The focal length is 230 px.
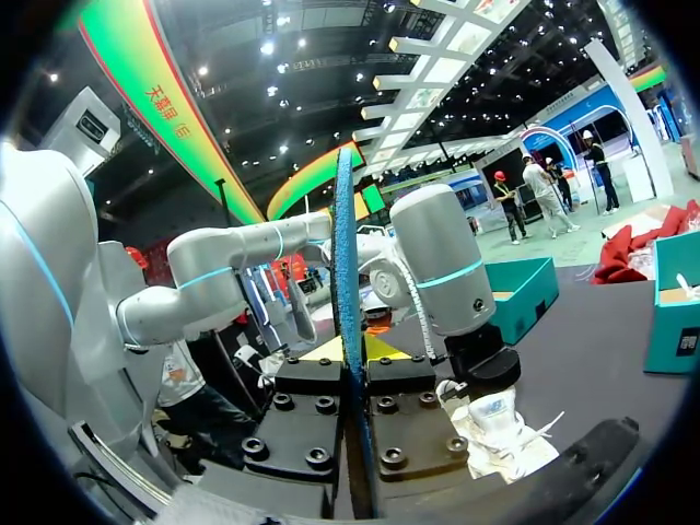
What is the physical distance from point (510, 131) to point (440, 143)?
135.36 inches

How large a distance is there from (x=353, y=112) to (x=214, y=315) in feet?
25.056

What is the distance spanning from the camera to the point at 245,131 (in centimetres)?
552.3

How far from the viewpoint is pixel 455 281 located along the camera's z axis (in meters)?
0.246

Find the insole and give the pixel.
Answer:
[348,284]

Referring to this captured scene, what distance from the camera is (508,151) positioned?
5.484 m

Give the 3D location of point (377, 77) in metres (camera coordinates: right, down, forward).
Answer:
(0.719, -5.036, 5.262)

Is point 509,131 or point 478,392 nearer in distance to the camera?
point 478,392

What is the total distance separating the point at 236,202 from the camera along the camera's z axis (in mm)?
7032

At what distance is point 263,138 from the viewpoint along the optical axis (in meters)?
6.018

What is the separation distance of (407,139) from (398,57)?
3380 mm

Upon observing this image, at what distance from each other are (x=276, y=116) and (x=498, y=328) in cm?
699.9

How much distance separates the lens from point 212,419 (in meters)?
0.956

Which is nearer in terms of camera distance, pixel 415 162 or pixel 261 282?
pixel 261 282

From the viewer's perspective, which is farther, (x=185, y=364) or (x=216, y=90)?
(x=216, y=90)

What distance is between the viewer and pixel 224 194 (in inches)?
260.16

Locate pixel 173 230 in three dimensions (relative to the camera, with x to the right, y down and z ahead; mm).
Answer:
(-5548, -682, 5582)

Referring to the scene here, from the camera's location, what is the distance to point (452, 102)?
664.6cm
